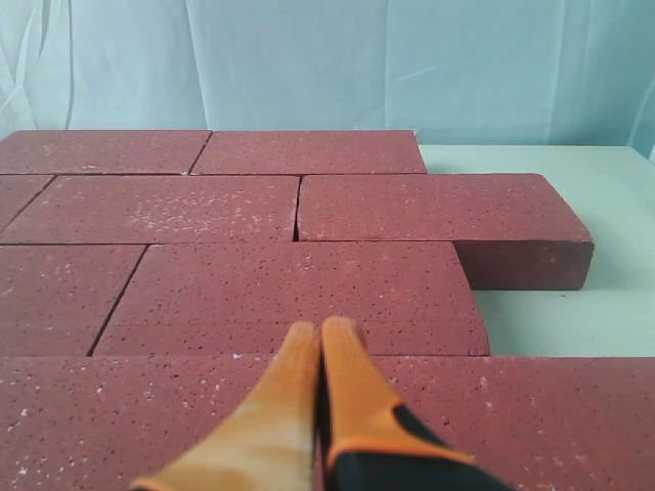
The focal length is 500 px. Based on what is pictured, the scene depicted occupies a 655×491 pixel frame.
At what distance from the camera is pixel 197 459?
0.064 m

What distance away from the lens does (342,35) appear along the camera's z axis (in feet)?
2.089

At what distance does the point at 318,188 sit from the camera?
472 mm

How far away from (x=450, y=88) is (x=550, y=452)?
51.5 centimetres

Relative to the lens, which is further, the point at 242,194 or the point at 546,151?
the point at 546,151

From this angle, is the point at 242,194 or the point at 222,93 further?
the point at 222,93

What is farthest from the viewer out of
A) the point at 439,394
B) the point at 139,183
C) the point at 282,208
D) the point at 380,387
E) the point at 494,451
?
the point at 139,183

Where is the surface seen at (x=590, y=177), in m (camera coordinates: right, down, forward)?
(0.307, -0.054, 0.592)

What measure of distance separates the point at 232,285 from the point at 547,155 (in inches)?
18.48

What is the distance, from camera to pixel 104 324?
0.321 metres

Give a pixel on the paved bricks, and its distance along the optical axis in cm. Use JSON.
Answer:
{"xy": [298, 281], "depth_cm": 35.3}

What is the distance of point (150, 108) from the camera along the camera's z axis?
70.9cm

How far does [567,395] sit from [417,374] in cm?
7.7

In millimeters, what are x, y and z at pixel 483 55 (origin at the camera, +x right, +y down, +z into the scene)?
(198, -211, 639)

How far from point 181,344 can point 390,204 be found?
21.9cm

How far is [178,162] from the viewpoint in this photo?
0.524 m

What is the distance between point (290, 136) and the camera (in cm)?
58.2

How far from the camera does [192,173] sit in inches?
19.78
